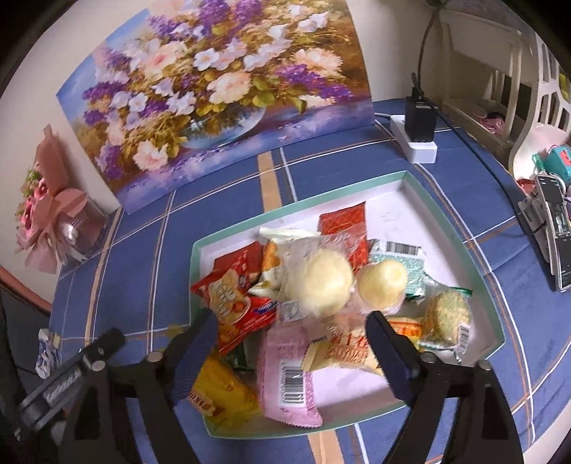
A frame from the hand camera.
Input: Quick one: depth of pixel 259,69?
A) 26.5 centimetres B) 54.1 centimetres
Output: A
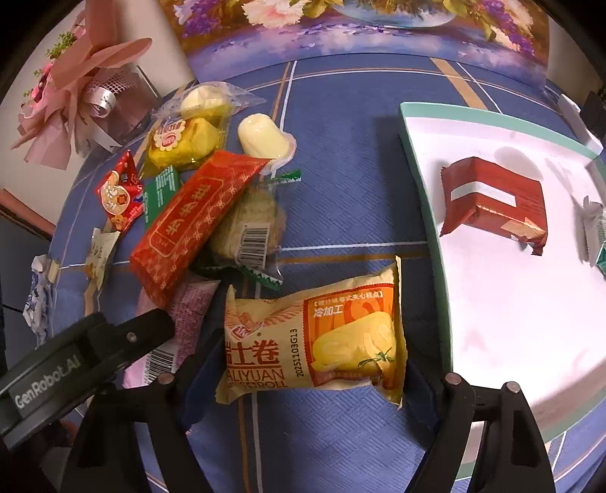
Input: Quick one: depth of pixel 361,234?
A) 28.0 centimetres B) 57.6 centimetres C) 118.3 centimetres D) 13.6 centimetres
Output: D
